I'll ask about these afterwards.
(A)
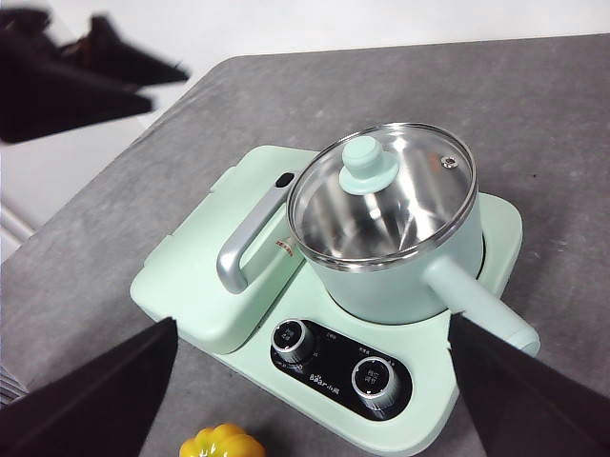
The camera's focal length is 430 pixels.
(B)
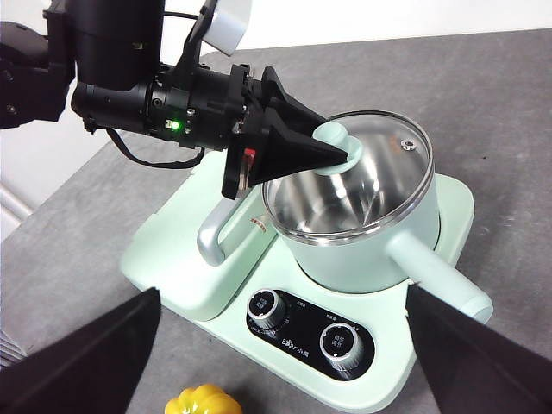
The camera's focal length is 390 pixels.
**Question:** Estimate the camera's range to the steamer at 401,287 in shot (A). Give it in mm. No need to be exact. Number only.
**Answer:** 320

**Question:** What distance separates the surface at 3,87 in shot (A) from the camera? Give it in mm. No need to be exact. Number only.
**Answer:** 209

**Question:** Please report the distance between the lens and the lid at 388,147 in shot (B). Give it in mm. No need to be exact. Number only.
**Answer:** 350

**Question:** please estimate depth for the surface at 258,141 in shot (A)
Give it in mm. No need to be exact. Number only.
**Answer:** 744

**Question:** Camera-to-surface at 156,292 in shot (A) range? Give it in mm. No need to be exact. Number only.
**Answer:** 445

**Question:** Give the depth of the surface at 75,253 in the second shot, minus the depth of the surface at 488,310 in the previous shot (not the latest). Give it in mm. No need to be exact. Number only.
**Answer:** 394

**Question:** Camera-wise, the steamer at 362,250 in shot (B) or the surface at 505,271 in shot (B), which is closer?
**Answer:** steamer at 362,250 in shot (B)

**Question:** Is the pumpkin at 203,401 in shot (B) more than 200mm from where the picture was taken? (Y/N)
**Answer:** Y

